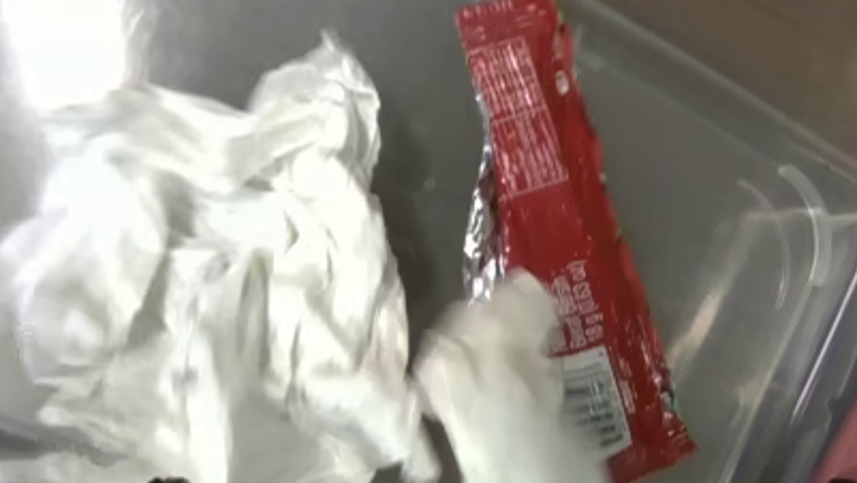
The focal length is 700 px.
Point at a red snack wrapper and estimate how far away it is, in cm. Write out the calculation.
Position in the image: (543, 223)
Endpoints: (466, 269), (616, 225)
Apparent size = √((616 − 466)² + (269 − 225)²) = 156 px
Actual size ≈ 4.1 cm
Distance from the camera = focal length × actual size / apparent size = 700 × 4.1 / 156 = 18.4 cm
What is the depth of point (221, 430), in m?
0.144
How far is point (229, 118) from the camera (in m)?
0.152
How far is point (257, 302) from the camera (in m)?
0.153
